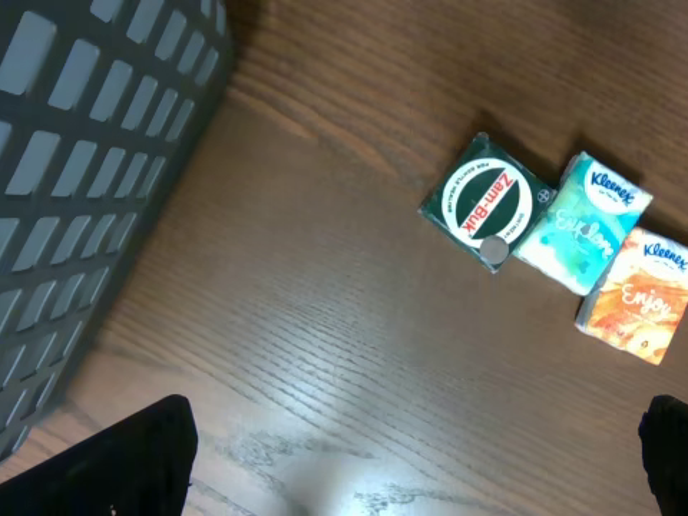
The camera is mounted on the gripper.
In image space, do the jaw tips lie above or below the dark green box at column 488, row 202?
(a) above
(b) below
(b) below
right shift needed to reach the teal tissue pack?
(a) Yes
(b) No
(a) Yes
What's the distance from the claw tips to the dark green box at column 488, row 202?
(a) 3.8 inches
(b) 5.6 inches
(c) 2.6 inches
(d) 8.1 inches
(d) 8.1 inches
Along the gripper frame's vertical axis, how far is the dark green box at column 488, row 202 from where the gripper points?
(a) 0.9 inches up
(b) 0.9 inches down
(b) 0.9 inches down
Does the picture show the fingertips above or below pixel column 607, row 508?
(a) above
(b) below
(a) above
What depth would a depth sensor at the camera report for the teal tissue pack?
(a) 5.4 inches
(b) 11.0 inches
(b) 11.0 inches
